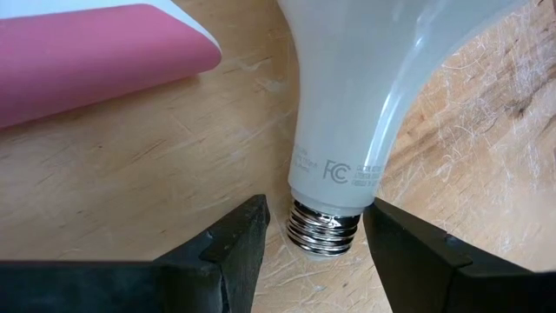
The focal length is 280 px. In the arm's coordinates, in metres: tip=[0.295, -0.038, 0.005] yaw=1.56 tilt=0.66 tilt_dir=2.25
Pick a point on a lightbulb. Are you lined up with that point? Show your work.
Lightbulb: at (373, 43)
Going straight down, the gripper lands at: (306, 208)
Gap right in the picture: about -0.003 m
Gap up in the picture: about 0.050 m
Picture right, in the arm's axes = (cos(yaw), sin(yaw)) = (cos(1.56), sin(1.56)) = (0.011, 1.000)
Picture up, in the arm's axes = (-sin(yaw), cos(yaw)) = (-1.000, 0.011)
Move = gap right * picture right + gap up * picture up = -0.003 * (0.011, 1.000) + 0.050 * (-1.000, 0.011) = (-0.050, -0.002) m
New position = tip + move = (0.295, -0.038) + (-0.050, -0.002) = (0.245, -0.040) m
Length of the move = sqrt((-0.050)^2 + (-0.002)^2) = 0.050 m
Lined up (within 0.02 m)? 0.050 >= 0.02, so no
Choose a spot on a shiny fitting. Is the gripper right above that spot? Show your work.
Shiny fitting: at (321, 233)
Going straight down, the gripper lands at: (306, 208)
Gap right in the picture: about -0.003 m
Gap up in the picture: about -0.007 m
Picture right, in the arm's axes = (cos(yaw), sin(yaw)) = (cos(1.56), sin(1.56)) = (0.011, 1.000)
Picture up, in the arm's axes = (-sin(yaw), cos(yaw)) = (-1.000, 0.011)
Move = gap right * picture right + gap up * picture up = -0.003 * (0.011, 1.000) + (-0.007) * (-1.000, 0.011) = (0.007, -0.003) m
New position = tip + move = (0.295, -0.038) + (0.007, -0.003) = (0.302, -0.041) m
Length of the move = sqrt(0.007^2 + (-0.003)^2) = 0.008 m
Lined up (within 0.02 m)? 0.008 < 0.02, so yes
